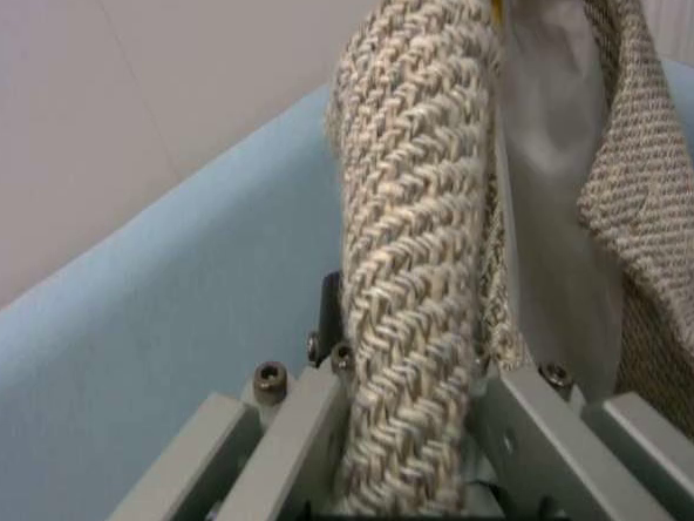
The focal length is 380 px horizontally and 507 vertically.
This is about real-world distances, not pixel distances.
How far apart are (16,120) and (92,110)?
80 millimetres

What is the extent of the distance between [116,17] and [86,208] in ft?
0.650

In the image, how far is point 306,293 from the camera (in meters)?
0.585

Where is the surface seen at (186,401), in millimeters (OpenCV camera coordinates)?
(-218, 145, 511)

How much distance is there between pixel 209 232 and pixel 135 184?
154 millimetres

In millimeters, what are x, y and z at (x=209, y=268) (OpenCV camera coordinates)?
(-183, 8, 504)

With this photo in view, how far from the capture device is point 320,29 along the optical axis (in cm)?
68.3

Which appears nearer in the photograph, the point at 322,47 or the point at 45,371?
the point at 45,371

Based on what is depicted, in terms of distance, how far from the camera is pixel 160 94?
55.9 centimetres

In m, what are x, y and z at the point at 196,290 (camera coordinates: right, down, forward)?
(-0.199, 0.030, 0.499)

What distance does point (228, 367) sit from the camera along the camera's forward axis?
53.5cm

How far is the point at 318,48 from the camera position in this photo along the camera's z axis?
689mm

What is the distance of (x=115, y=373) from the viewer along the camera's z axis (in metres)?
0.461

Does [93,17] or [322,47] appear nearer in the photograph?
[93,17]

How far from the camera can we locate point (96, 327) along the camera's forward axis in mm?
446

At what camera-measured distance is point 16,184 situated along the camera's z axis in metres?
0.469

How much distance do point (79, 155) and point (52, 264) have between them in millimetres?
116

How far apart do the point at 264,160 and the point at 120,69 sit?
21.4cm

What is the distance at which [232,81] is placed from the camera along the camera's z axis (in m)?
0.616

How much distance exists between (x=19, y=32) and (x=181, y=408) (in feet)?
1.307
